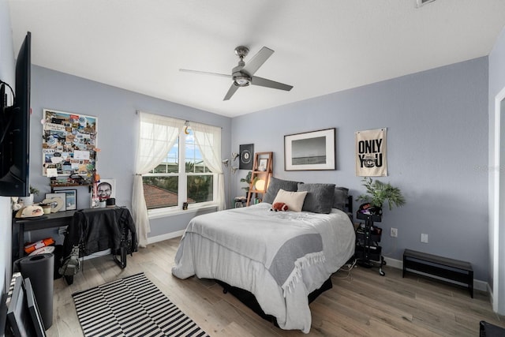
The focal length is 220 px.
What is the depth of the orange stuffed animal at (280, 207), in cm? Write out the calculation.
Edges: (271, 207), (288, 207)
Real size ≈ 24.5 cm
Apparent size = 288 − 271 = 17 px
Depth = focal length × real size / apparent size = 220 × 24.5 / 17 = 317.1 cm
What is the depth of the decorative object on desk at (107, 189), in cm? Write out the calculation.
Edges: (105, 179), (105, 200)
Real size ≈ 31.3 cm
Apparent size = 200 − 179 = 21 px
Depth = focal length × real size / apparent size = 220 × 31.3 / 21 = 327.9 cm
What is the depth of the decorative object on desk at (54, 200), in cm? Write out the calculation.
Edges: (42, 202), (65, 202)
Real size ≈ 29.8 cm
Apparent size = 65 − 42 = 23 px
Depth = focal length × real size / apparent size = 220 × 29.8 / 23 = 285.0 cm
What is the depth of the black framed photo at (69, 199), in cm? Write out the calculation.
Edges: (53, 192), (77, 192)
Real size ≈ 31.0 cm
Apparent size = 77 − 53 = 24 px
Depth = focal length × real size / apparent size = 220 × 31.0 / 24 = 284.2 cm
